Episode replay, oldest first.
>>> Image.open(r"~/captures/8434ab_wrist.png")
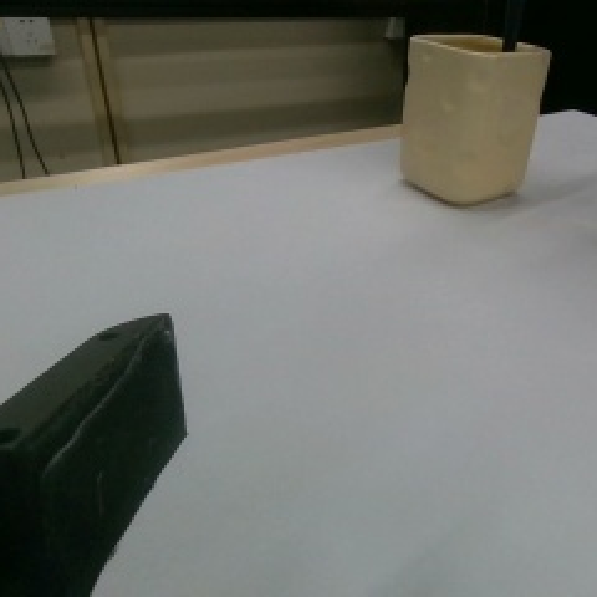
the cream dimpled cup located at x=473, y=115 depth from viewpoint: 36 centimeters
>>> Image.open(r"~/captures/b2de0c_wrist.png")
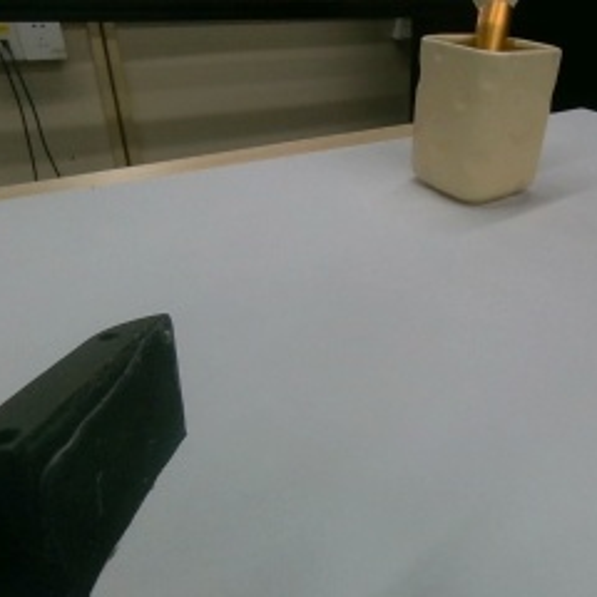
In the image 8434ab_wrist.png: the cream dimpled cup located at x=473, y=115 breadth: 10 centimeters
